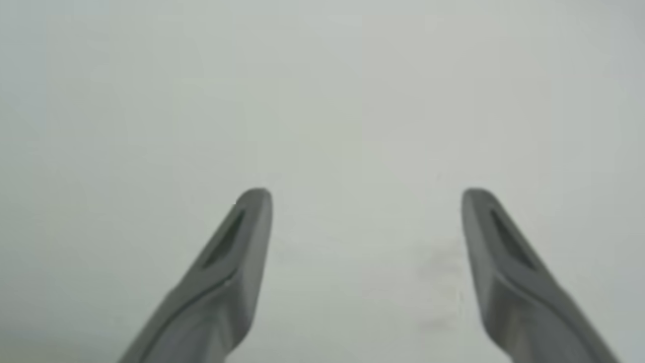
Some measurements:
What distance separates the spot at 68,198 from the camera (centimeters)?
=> about 54.0 centimeters
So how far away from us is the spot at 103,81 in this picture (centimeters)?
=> about 50.5 centimeters
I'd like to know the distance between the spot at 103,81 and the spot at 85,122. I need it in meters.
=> about 0.048 meters
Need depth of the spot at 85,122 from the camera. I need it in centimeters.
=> about 51.8 centimeters
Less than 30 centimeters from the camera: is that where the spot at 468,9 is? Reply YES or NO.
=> NO
